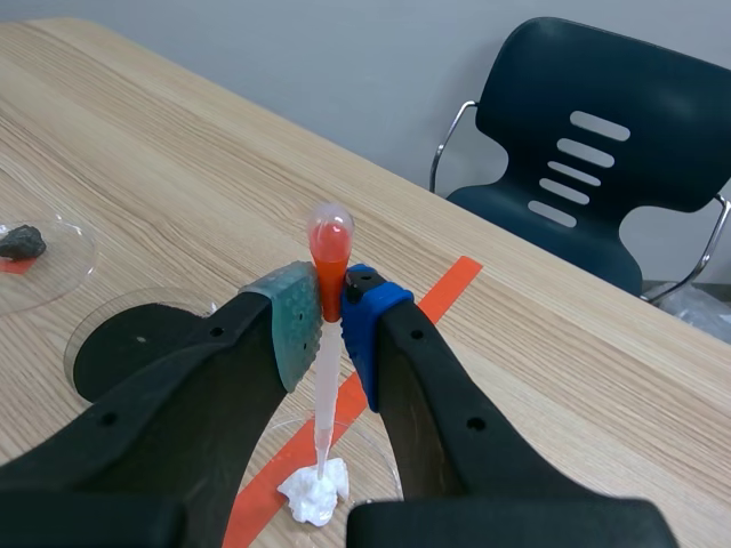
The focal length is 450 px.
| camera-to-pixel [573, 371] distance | 0.303 m |
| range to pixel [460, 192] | 1.026 m |
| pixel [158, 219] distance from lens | 0.353 m |
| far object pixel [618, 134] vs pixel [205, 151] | pixel [618, 134] |
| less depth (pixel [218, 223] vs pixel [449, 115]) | pixel [218, 223] |
